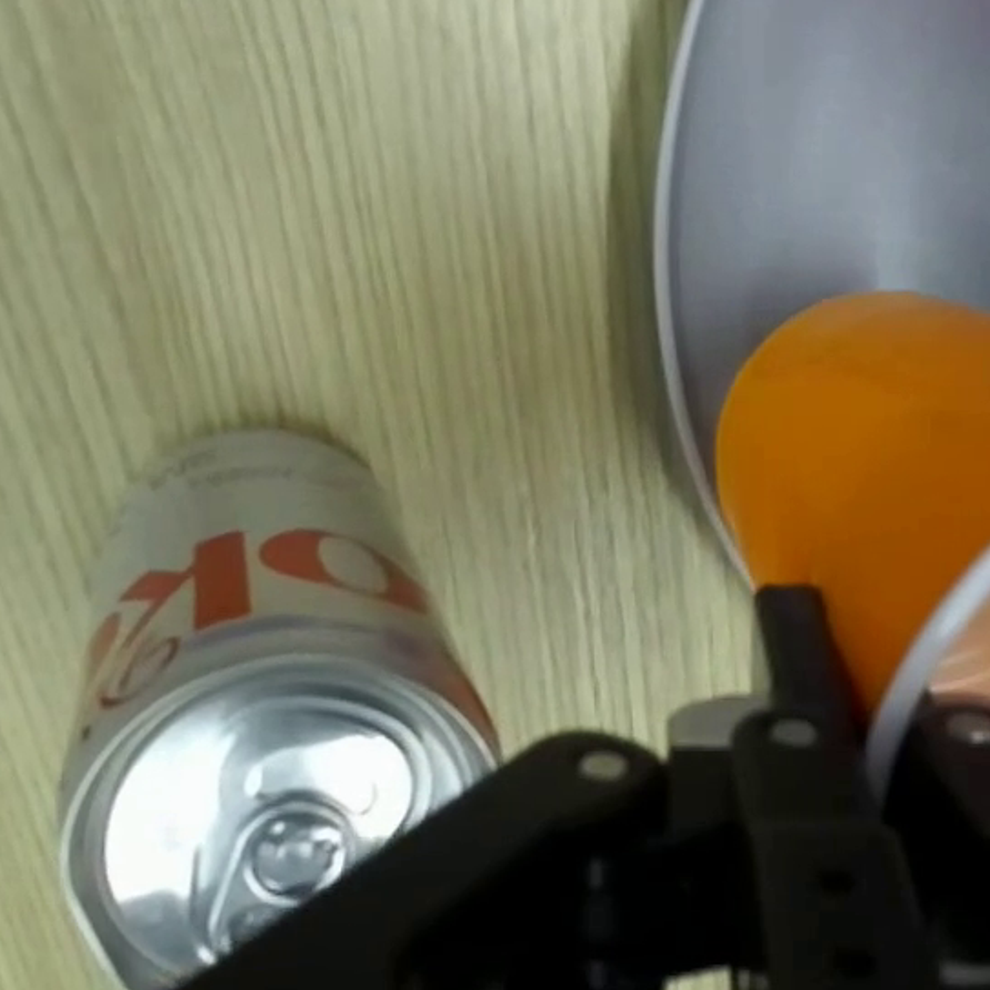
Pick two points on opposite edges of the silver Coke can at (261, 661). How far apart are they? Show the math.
Real size ≈ 5.9 cm
Opposite edges: (58, 797), (410, 563)
Apparent size = √((410 - 58)² + (797 - 563)²) = 423 px
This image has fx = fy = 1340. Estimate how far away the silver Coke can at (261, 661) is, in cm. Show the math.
Depth = focal length × real size / apparent size = 1340 × 5.9 / 423 = 18.7 cm
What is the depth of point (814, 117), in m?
0.256
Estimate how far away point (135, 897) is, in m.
0.162
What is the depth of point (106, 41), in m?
0.224
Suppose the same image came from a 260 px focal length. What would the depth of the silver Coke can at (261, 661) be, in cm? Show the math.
Depth = focal length × real size / apparent size = 260 × 5.9 / 423 = 3.6 cm
